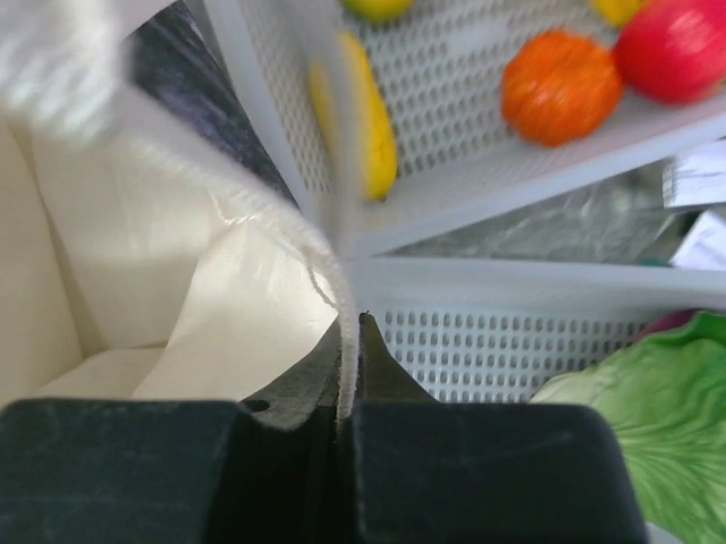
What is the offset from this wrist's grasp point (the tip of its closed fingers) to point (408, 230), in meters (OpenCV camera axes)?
(0.027, -0.041, 0.113)

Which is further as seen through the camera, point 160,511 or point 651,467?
point 651,467

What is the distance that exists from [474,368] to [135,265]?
26.7cm

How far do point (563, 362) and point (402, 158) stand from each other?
0.213m

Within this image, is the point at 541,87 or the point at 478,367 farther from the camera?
the point at 478,367

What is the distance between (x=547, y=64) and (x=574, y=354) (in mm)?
224

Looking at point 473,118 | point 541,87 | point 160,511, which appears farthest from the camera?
point 473,118

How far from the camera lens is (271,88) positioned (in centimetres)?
26.5

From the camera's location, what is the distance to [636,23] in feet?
0.940

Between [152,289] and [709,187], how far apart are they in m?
0.406

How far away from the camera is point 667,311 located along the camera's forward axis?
313 mm

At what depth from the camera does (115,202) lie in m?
0.274

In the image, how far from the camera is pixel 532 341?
36.6 centimetres

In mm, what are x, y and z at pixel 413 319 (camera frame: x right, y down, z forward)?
(34, 41, 368)

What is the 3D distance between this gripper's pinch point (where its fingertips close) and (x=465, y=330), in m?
0.234

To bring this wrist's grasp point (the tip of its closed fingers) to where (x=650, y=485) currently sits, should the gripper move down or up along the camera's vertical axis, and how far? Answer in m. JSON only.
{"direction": "down", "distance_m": 0.108}

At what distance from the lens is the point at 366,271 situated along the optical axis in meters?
0.264

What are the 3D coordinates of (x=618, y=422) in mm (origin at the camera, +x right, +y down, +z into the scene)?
(154, 95, 275)

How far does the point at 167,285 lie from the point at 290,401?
0.259m

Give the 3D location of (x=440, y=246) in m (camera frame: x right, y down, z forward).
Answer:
(0.056, -0.019, 0.363)

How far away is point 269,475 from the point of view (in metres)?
0.045

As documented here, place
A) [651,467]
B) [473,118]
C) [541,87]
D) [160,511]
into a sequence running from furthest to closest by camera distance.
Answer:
[473,118] > [541,87] > [651,467] > [160,511]

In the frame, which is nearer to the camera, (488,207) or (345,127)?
(488,207)

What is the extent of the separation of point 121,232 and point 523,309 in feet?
0.988

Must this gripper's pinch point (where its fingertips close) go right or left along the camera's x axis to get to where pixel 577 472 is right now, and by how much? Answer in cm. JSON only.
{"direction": "right", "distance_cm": 2.0}

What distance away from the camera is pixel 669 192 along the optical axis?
326 mm

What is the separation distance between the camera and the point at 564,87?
11.45 inches
